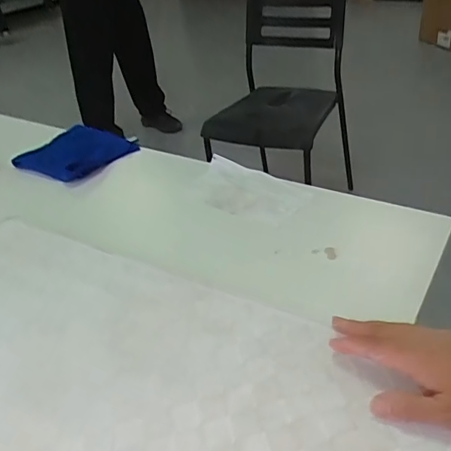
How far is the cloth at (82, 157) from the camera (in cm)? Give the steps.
Endpoints: (11, 161), (139, 146)
True span ≈ 21.0 cm
Span in the image = sqrt((139 - 11)^2 + (161 - 146)^2) = 129 px
Focal length ≈ 470 px
Distance = focal length * true span / span in the image = 470 * 21.0 / 129 = 76.5 cm
